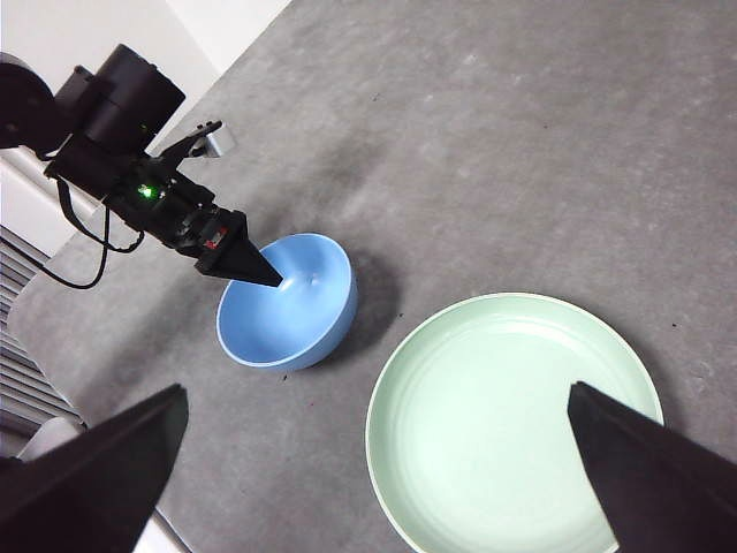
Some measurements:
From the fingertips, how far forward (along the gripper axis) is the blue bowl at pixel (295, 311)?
34.6 centimeters
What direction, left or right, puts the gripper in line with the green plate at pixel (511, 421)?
right
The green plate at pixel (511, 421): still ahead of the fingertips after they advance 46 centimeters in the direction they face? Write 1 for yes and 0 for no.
0
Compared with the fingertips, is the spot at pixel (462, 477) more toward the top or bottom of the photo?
bottom
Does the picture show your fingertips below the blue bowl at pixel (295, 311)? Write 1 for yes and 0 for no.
1
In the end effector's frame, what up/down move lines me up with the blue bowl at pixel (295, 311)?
14.0 centimeters down
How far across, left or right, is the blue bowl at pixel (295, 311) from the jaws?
7.9 centimeters to the left
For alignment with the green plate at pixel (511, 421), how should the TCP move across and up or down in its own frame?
9.6 centimeters to the right, 16.1 centimeters down
